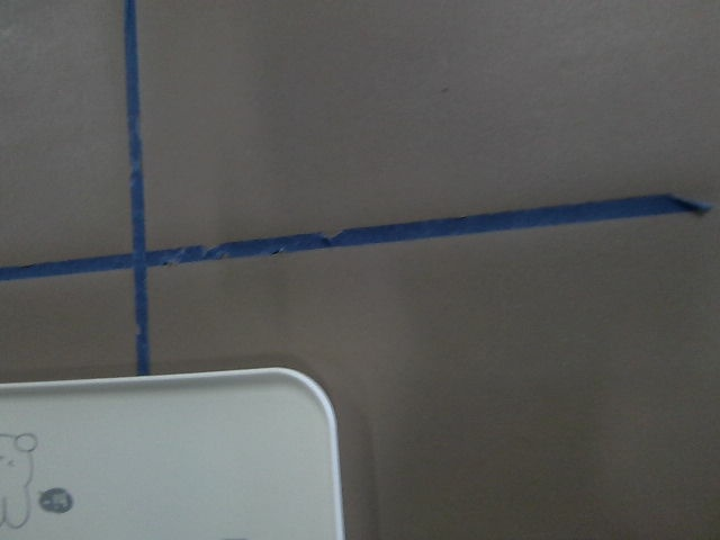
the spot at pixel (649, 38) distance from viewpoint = 10.2 in
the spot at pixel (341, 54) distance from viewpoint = 12.0 in
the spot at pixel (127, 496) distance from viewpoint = 12.9 in
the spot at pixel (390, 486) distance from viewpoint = 11.2 in
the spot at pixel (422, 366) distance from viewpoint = 11.2 in
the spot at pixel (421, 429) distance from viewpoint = 11.1 in
